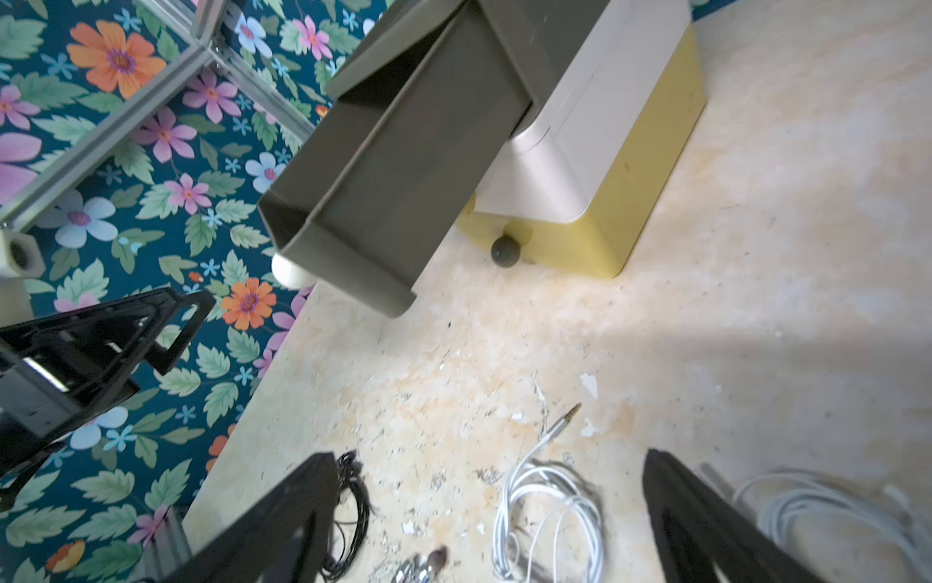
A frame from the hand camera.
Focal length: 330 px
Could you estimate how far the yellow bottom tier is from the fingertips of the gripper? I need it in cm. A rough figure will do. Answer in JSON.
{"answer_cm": 18}
